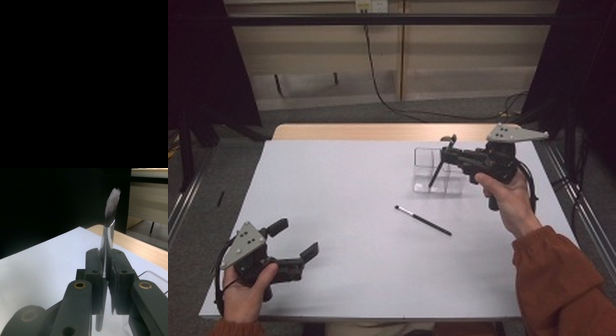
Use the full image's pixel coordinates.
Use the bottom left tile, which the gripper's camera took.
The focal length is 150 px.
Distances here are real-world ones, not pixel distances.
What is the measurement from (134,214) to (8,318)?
1.653 meters

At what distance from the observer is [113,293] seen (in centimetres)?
8.1

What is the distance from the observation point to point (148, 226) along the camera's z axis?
202.4 cm

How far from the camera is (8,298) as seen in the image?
37.0cm

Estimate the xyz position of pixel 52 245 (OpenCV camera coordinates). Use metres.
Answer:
(-0.114, -0.024, 0.555)

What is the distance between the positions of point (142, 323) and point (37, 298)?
331mm

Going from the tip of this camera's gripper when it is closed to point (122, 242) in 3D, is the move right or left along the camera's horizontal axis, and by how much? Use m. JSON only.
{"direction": "right", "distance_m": 0.127}

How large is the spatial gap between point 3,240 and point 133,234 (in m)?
1.550

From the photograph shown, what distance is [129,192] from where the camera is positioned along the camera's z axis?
50.14 inches

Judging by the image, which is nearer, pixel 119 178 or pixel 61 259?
pixel 61 259

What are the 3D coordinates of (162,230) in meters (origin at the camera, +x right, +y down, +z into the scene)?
(0.989, -0.270, 1.876)

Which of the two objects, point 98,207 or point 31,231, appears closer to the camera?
point 31,231

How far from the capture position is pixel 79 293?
0.059 meters

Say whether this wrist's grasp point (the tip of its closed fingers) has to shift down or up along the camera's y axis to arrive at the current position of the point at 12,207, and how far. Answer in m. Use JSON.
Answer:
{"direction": "up", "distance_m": 0.219}

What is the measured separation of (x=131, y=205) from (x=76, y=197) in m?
0.934

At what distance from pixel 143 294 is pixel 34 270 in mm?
422

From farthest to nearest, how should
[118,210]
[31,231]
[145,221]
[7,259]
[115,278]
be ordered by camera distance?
[145,221], [118,210], [31,231], [7,259], [115,278]

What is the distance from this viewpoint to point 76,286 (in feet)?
0.211

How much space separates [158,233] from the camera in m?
1.838

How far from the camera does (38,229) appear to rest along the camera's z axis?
0.866m

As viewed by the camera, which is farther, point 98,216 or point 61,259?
point 98,216

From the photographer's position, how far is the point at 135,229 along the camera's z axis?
2.018 meters

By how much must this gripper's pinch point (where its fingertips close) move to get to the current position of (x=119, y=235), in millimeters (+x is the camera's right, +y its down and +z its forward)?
(125, -71, 480)

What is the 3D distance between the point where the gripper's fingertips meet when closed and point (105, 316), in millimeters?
218

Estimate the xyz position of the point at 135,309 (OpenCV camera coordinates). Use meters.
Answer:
(0.024, 0.027, 0.070)

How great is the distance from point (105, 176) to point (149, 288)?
1140 millimetres

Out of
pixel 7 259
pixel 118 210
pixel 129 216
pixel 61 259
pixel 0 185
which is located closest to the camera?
pixel 61 259
